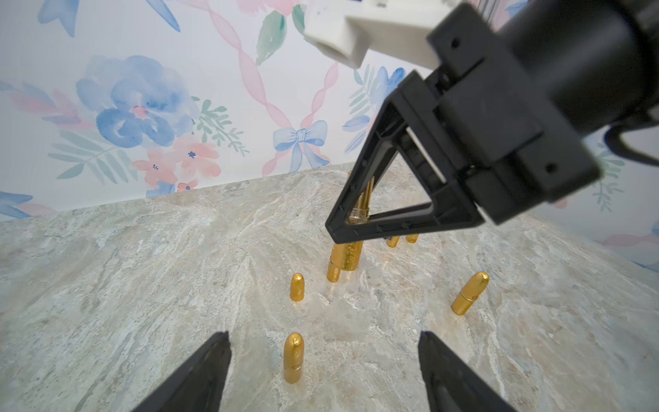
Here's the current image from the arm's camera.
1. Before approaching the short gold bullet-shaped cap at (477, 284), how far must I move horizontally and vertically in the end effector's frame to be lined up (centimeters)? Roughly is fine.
19 right, then 12 down
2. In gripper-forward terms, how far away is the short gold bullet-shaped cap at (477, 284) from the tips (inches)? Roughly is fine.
6
